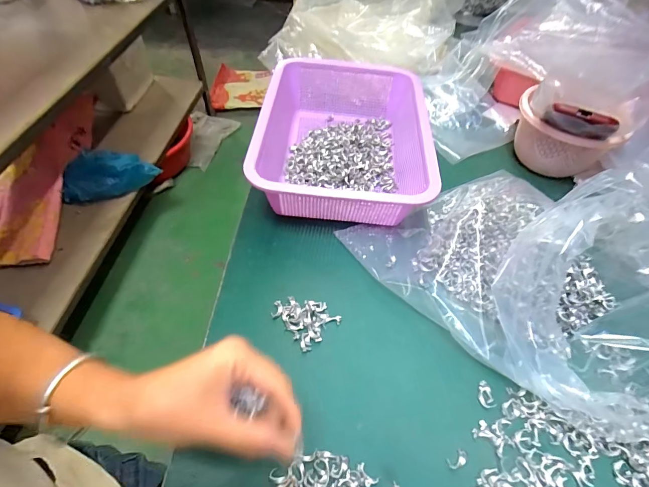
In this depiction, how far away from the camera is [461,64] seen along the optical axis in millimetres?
658

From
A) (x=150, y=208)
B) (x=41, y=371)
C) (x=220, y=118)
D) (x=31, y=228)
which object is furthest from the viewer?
(x=220, y=118)

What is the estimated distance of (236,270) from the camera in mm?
413

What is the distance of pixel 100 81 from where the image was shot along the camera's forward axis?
1.290 metres

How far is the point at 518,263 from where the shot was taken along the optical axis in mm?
375

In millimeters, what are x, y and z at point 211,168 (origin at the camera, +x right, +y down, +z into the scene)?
(-482, -320, 1526)

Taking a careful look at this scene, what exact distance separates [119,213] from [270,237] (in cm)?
86.3

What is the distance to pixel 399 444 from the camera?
0.308 metres

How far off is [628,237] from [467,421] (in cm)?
29.4

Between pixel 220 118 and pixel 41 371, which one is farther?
pixel 220 118

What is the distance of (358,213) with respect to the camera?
43.6 centimetres

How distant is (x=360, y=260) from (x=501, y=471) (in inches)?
9.16

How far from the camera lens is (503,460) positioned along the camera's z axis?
11.95 inches

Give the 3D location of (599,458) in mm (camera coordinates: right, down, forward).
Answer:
(237, 185, 308)

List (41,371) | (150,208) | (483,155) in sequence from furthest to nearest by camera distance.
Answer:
(150,208)
(483,155)
(41,371)

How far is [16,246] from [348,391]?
3.569 ft

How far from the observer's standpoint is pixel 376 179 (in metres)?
0.502

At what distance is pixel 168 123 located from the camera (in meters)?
1.406

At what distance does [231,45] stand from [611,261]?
197.0 centimetres

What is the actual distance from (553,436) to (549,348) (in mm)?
82

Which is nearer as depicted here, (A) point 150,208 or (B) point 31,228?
(B) point 31,228

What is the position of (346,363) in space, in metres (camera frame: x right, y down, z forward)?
(0.021, 0.118, 0.350)

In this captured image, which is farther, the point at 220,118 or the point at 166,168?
the point at 220,118
